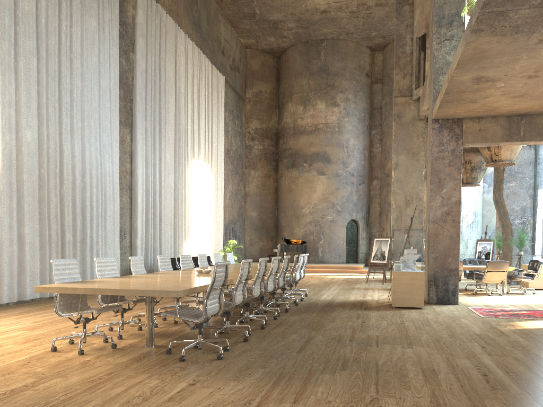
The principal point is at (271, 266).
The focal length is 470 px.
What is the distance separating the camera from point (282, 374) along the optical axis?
4333mm

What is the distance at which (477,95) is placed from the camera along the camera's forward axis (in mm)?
8136

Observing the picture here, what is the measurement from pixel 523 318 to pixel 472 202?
53.6ft

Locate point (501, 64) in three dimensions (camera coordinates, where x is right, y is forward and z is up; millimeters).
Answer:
(3335, 6760, 2926)

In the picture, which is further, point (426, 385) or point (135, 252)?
point (135, 252)

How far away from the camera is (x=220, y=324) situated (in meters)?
7.06

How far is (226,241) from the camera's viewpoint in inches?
861

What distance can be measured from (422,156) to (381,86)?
33.1 feet

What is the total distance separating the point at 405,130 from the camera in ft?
53.9

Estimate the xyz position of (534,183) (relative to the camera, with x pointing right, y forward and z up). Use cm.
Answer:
(854, 1511, 270)

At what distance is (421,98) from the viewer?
15.6 meters

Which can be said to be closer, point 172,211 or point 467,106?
point 467,106

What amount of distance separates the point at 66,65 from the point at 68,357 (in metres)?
7.97

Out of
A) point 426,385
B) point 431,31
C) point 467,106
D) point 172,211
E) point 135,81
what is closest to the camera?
point 426,385

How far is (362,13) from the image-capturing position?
20.7 metres

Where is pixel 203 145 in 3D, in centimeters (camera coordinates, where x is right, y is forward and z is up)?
(-268, 1831, 476)

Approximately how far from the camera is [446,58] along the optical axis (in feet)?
31.4

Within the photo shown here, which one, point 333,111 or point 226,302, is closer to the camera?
point 226,302

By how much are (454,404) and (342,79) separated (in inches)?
887

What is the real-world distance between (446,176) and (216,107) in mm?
12614

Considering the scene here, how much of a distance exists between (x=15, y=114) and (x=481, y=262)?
40.2 ft

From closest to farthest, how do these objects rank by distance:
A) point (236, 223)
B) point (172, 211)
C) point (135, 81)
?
point (135, 81), point (172, 211), point (236, 223)

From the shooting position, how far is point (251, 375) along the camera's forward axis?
427 cm
